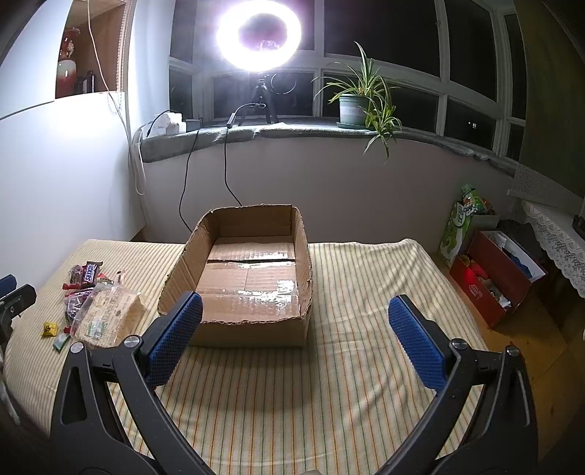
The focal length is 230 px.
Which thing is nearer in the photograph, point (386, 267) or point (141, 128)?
point (386, 267)

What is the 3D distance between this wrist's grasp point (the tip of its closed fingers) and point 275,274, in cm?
22.0

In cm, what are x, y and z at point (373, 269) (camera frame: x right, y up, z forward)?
(13.3, -6.5, 35.6)

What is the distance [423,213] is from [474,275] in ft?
0.980

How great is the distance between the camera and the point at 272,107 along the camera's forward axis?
677 mm

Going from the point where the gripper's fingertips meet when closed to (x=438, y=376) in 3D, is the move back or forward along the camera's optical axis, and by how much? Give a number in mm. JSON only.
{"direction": "back", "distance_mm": 77}

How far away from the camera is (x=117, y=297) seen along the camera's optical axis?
0.237 m

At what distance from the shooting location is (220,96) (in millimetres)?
1224

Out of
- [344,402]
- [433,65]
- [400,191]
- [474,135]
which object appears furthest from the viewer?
[474,135]

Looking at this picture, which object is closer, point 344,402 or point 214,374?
point 344,402

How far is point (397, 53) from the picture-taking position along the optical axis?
3.323ft

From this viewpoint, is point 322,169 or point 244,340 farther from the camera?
point 322,169

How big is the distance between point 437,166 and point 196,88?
4.442ft

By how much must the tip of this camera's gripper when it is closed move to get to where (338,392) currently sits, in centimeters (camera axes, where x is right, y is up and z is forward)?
(4.5, -12.9, 5.4)

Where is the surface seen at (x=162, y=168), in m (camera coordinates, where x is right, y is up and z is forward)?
(-0.439, 0.205, 0.639)

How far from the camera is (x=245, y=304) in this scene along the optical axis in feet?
0.952

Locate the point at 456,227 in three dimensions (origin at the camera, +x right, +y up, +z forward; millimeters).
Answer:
(610, 12, 687)

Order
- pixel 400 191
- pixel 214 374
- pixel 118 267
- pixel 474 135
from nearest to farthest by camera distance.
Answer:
pixel 214 374, pixel 118 267, pixel 400 191, pixel 474 135

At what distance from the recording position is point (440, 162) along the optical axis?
62.8 centimetres

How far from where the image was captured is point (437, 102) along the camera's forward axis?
1150 mm

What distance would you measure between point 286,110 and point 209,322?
4.520 ft

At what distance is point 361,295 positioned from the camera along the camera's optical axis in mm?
309

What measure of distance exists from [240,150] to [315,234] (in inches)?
14.53

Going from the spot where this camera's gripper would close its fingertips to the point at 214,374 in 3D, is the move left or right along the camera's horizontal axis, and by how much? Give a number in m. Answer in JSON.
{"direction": "left", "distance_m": 0.089}

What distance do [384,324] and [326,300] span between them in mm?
89

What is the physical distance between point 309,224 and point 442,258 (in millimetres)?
569

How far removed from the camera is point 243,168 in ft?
2.135
